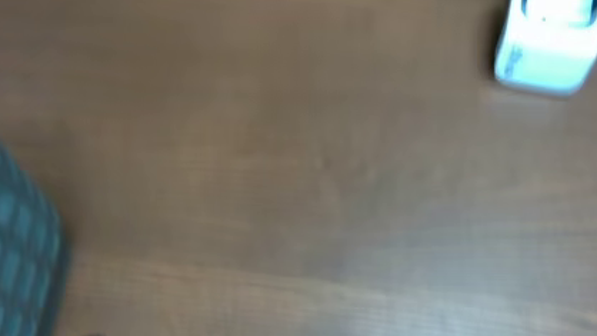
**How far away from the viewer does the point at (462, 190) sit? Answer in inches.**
~16.4 inches

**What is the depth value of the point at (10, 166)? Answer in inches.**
~13.3 inches

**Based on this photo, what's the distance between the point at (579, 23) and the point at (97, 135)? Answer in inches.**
~18.7 inches

